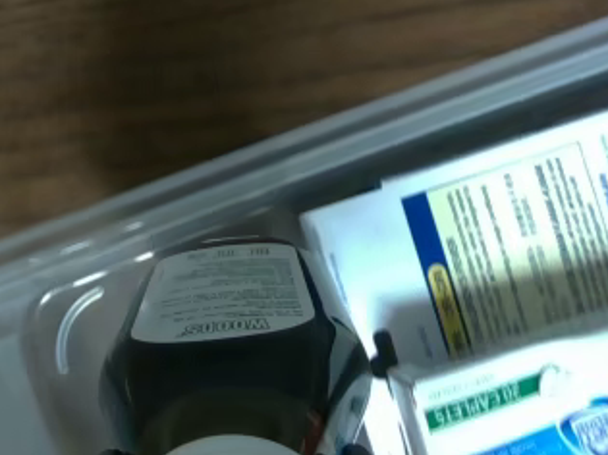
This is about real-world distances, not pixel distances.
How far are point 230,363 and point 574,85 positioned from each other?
0.566 ft

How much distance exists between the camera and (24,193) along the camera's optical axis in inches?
7.75

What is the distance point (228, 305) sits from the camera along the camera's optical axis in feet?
0.337

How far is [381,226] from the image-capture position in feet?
0.589

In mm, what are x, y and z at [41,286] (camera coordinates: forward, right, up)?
(197, -87, -19)

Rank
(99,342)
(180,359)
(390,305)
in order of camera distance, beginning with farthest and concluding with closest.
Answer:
(99,342)
(390,305)
(180,359)

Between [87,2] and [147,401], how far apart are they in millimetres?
158

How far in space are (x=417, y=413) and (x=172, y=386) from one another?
86mm

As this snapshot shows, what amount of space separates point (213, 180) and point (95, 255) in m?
0.046

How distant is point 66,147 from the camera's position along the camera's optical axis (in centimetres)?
19.9

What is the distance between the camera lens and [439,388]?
158 mm

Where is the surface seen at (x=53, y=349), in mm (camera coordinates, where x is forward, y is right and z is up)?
(198, -84, -41)

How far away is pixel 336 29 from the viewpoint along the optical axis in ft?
0.695

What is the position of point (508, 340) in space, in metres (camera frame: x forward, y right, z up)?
(0.174, 0.054, -0.030)

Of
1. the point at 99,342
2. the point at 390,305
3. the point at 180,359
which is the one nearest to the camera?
the point at 180,359

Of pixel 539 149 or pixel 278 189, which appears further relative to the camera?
pixel 278 189

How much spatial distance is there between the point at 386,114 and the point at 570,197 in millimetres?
61

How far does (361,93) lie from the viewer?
212 mm

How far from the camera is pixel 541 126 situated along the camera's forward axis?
7.36 inches

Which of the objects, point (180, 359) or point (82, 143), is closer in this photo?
point (180, 359)

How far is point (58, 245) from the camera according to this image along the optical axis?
19.8 cm

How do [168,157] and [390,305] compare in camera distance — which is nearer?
[390,305]

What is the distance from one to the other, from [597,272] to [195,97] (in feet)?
0.427
